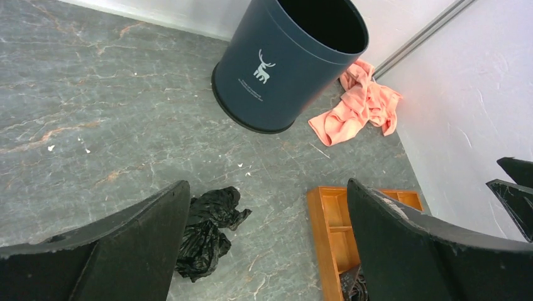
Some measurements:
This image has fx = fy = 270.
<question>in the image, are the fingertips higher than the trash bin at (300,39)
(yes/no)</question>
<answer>no</answer>
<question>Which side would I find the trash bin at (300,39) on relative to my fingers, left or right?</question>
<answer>right</answer>
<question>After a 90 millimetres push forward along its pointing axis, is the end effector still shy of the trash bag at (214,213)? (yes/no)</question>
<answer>yes</answer>
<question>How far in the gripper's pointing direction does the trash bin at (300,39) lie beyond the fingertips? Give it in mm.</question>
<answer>319 millimetres</answer>
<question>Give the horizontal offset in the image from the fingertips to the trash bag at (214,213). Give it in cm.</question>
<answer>8.3 centimetres to the left</answer>
